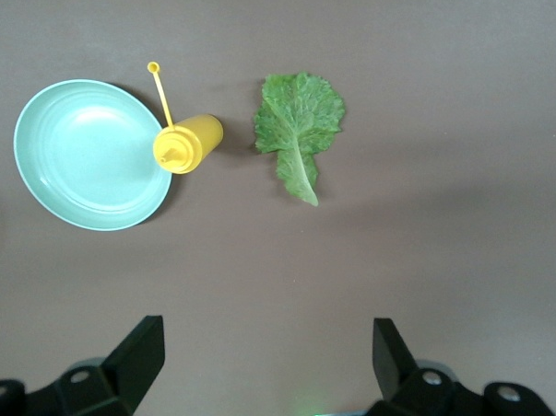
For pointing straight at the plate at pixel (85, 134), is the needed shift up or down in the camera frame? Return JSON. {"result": "up"}
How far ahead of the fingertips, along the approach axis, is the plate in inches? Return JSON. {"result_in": 12.7}
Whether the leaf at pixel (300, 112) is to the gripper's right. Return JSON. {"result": true}
